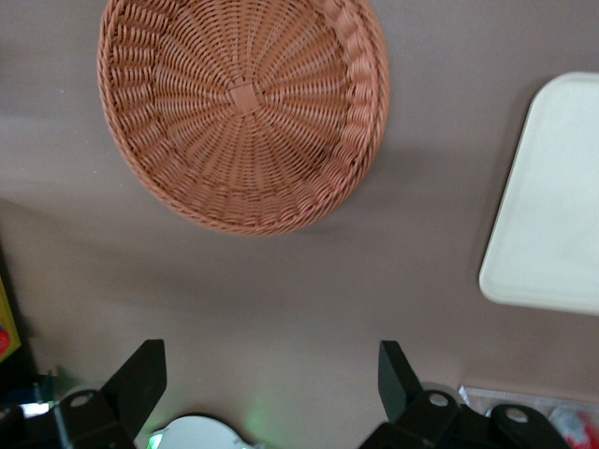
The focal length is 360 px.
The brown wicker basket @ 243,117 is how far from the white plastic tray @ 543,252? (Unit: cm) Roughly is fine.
Looks like 39 centimeters.
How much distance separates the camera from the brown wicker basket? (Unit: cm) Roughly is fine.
The camera is 41 centimeters from the brown wicker basket.
